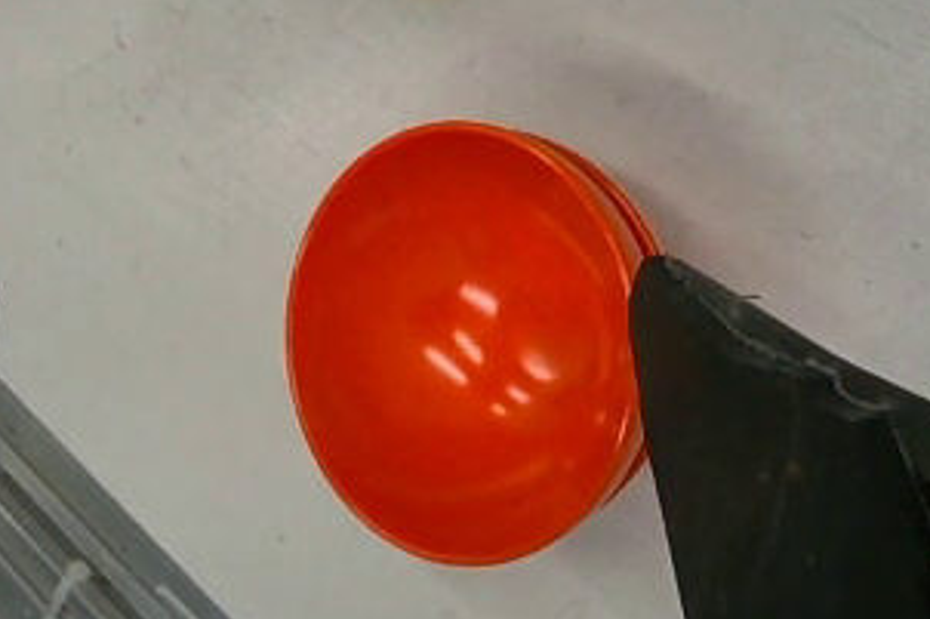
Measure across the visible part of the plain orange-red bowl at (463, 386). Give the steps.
True span ≈ 11.1 cm
Edges: (460, 562), (472, 125)
Span in the image = √((472 - 460)² + (562 - 125)²) = 437 px
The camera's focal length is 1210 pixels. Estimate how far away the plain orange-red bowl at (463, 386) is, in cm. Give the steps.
Distance from the camera = focal length × true span / span in the image = 1210 × 11.1 / 437 = 30.7 cm
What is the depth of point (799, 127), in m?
0.341
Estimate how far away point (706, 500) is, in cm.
12.1
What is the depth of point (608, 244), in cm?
29.6
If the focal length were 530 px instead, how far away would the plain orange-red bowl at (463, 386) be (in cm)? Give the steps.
Distance from the camera = focal length × true span / span in the image = 530 × 11.1 / 437 = 13.5 cm
